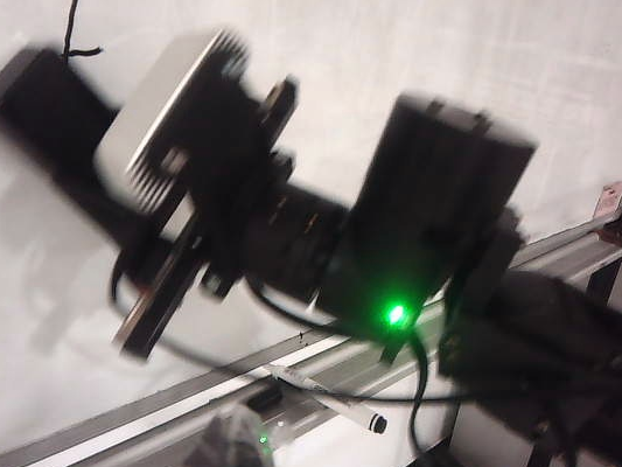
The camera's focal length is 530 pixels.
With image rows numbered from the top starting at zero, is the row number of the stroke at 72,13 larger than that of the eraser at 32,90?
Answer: No
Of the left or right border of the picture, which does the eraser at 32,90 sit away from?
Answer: Right
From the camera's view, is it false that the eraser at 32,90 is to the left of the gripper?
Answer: No
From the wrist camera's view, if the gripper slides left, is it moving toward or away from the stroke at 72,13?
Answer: Toward
